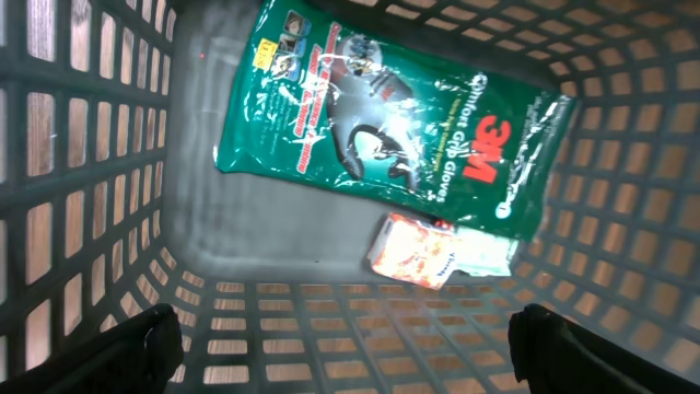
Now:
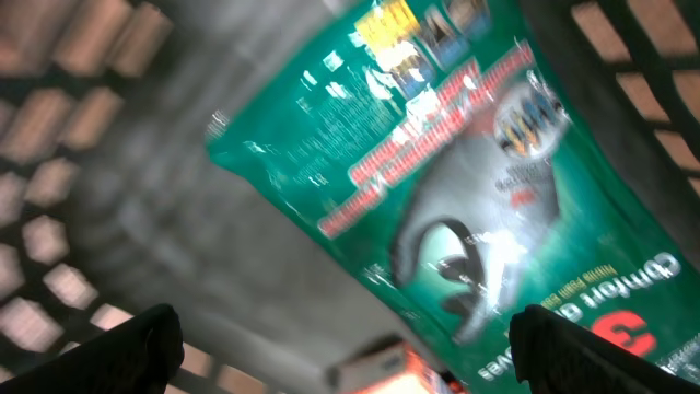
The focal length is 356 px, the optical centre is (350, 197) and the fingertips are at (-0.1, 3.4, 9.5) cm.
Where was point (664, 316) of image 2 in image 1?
[502, 105]
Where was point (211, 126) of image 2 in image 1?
[214, 153]
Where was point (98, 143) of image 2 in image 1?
[162, 192]
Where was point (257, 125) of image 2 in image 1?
[234, 137]
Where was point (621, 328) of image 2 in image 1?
[489, 127]
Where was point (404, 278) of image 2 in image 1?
[359, 173]
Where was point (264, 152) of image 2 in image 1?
[246, 148]
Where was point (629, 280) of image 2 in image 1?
[471, 100]
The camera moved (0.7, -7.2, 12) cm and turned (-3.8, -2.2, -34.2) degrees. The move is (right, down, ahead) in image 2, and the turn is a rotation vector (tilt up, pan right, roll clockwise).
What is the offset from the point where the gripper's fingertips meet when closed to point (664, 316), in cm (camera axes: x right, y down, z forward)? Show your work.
Same point in image 1: (502, 105)
Lens distortion: small
Corrected for the turn = (502, 105) rotated by (3.8, 2.2, 34.2) degrees = (553, 188)
Parallax in y = 188 − 316 = -128 px
Pixels from centre = 188 − 197 = -9 px
Depth = (focal length × move down − pixels from centre × move ahead) / parallax = (356 × (-7.2) − (-9) × 12) / (-128) = (-2563.2 − (-108)) / (-128) = -2455.2 / (-128) = 19.2 cm
Right of the camera ≈ 17.2 cm
Down from the camera ≈ 6.5 cm
Offset = (right, down, depth) − fingertips = (17.2, 6.5, 19.2) − (-0.1, 3.4, 9.5) = (17.3, 3.1, 9.7) cm
Between the fingers? no
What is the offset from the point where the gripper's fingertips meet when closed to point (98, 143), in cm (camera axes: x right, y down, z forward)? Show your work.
Same point in image 1: (162, 192)
Lens distortion: small
Corrected for the turn = (162, 192) rotated by (3.8, 2.2, 34.2) degrees = (218, 69)
Parallax in x = 218 − 98 = 120 px
Pixels from centre = 218 − 350 = -132 px
Depth = (focal length × move right − pixels from centre × move ahead) / parallax = (356 × 0.7 − (-132) × 12) / 120 = (249.2 − (-1584)) / 120 = 1833.2 / 120 = 15.3 cm
Right of the camera = (x − centre x) × depth / focal length = (98 − 350) × 15.3 / 356 = -10.8 cm
Down from the camera = (y − centre y) × depth / focal length = (143 − 197) × 15.3 / 356 = -2.3 cm
Offset = (right, down, depth) − fingertips = (-10.8, -2.3, 15.3) − (-0.1, 3.4, 9.5) = (-10.7, -5.7, 5.8) cm
Between the fingers? no
